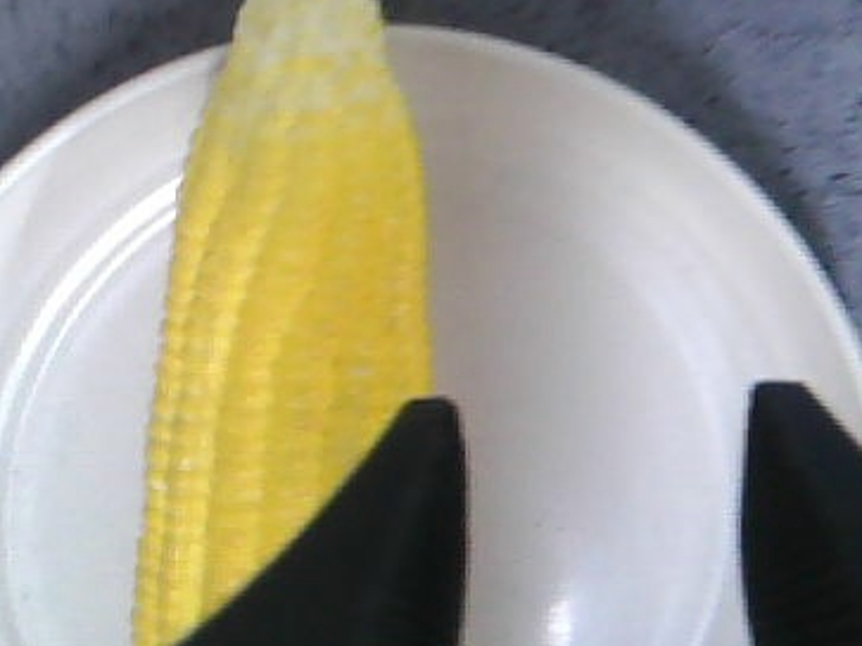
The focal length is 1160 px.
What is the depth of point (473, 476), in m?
0.230
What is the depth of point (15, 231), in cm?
20.9
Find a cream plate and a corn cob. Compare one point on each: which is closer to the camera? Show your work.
Cream plate: pixel (618, 281), depth ~ 22.5 cm
Corn cob: pixel (298, 343), depth ~ 19.4 cm
Depths: 19.4 < 22.5
Closer: corn cob
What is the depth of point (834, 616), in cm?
9.0
